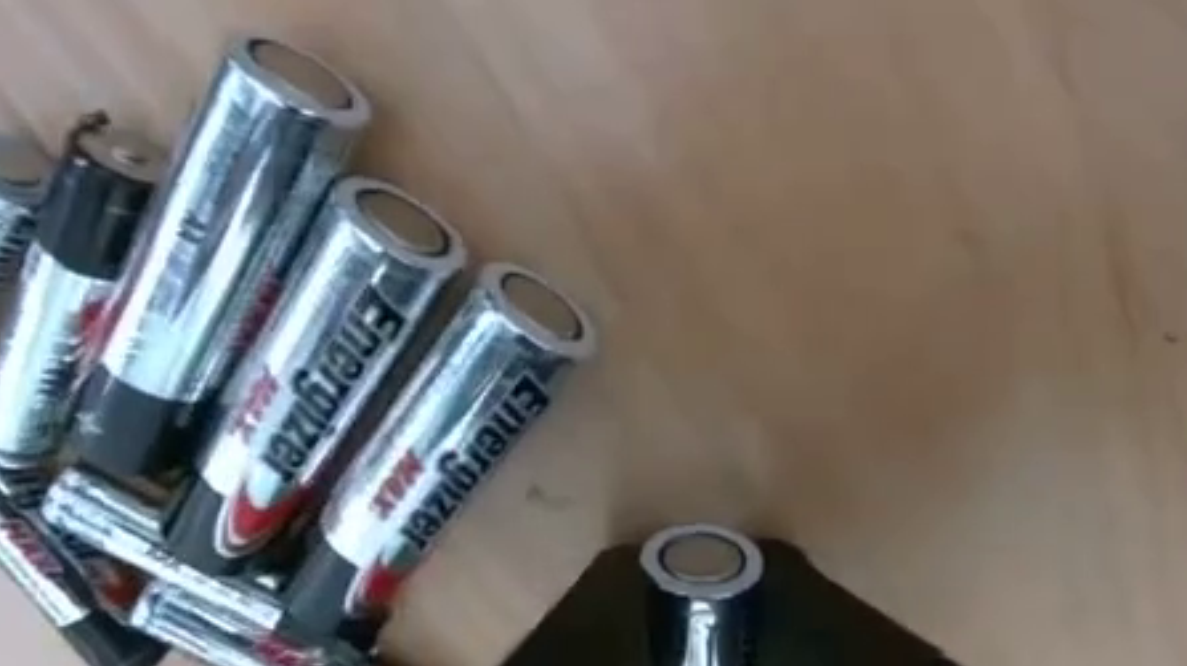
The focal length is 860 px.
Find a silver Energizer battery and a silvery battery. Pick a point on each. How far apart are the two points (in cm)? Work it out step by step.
Silver Energizer battery: at (280, 112), depth ≈ 7.2 cm
Silvery battery: at (516, 338), depth ≈ 7.8 cm
Difference in the image plane ≈ 2.6 cm
Depth difference = 7.8 - 7.2 = 0.6 cm
Distance = √(difference in the image plane² + depth difference²) = √(2.6² + 0.6²) = 2.7 cm
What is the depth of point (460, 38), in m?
0.076
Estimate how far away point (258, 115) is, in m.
0.072
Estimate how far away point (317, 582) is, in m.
0.094
